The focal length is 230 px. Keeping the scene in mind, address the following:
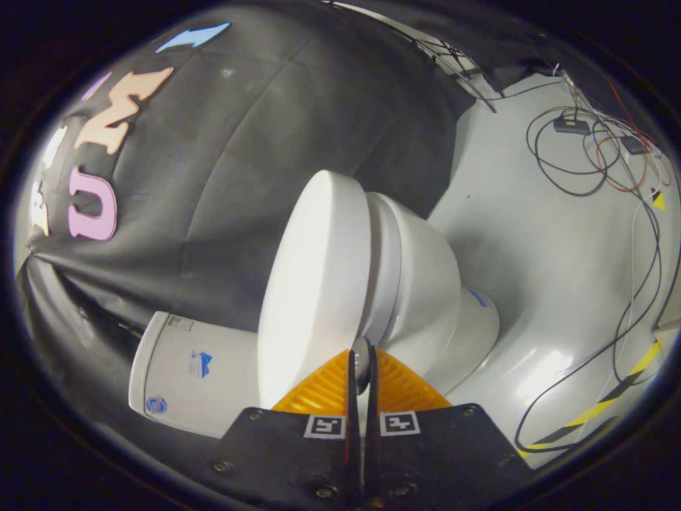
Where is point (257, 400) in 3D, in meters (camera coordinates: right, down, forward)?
(-0.190, 0.356, 0.390)

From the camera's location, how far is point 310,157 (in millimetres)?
587

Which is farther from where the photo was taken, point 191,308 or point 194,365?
point 191,308

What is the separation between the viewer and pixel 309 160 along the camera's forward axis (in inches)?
23.28

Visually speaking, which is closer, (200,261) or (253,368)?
(253,368)

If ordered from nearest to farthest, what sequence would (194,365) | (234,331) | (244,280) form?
(194,365)
(234,331)
(244,280)

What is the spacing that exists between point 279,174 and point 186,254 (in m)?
0.420

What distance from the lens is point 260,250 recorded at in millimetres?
709

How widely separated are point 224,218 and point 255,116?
0.342 meters

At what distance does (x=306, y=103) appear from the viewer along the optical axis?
50.0cm

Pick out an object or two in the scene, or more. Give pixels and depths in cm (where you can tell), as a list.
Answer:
- pale grey floor (539, 234)
- seat (386, 262)
- toilet lid (316, 284)
- white cistern (198, 368): 40.1 cm
- white toilet bowl (429, 284)

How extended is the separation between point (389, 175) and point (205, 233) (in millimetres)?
596

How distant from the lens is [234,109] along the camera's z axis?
18.08 inches

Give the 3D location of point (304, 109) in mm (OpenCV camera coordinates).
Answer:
(-107, -452, 509)

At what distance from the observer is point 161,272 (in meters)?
0.654

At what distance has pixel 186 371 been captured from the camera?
376 mm

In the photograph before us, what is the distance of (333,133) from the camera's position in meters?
0.564

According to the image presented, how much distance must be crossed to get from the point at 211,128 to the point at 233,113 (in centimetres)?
7.4
